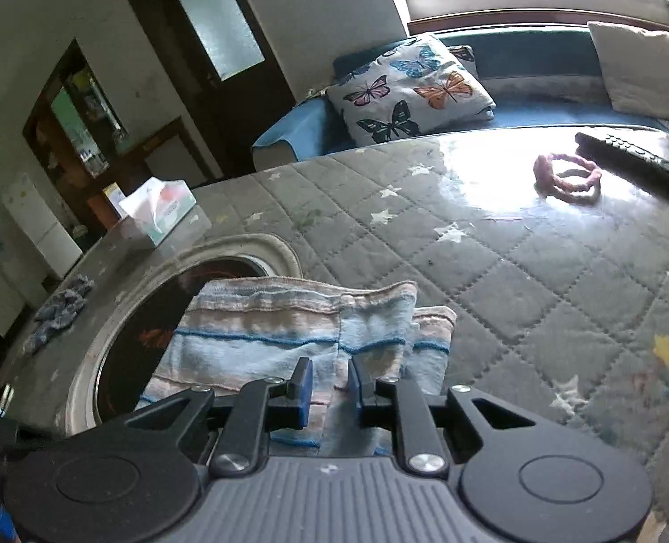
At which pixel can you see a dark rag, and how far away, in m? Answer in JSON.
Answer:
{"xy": [60, 306], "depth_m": 0.461}

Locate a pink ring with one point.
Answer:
(568, 179)

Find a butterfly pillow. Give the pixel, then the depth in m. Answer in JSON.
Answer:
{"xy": [409, 92], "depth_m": 1.209}

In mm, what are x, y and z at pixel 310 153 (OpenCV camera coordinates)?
(-98, -485, 1305)

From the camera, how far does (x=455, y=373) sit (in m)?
0.17

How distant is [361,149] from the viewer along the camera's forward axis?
18.11 inches

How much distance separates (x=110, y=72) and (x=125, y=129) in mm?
591

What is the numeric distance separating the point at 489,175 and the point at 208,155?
253.9 centimetres

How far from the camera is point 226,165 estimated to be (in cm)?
250.5

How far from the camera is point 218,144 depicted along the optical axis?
2410 mm

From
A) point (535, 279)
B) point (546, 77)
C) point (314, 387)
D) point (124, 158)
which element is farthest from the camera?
point (124, 158)

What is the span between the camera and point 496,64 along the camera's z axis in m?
1.23

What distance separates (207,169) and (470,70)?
6.843ft

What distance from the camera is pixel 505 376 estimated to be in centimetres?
15.9

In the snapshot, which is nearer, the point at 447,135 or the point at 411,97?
the point at 447,135

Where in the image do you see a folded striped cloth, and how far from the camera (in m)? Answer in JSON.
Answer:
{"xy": [284, 333], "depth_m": 0.205}

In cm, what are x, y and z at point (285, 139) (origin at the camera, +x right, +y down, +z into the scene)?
(-18.6, -50.6, 119.2)

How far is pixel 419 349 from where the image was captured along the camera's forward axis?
0.18m

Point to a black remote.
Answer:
(628,155)

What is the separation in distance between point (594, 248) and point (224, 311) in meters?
0.28

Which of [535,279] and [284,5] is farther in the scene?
[284,5]

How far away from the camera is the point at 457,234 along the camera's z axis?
258mm

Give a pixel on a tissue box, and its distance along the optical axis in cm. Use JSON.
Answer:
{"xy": [160, 209], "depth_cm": 49.3}
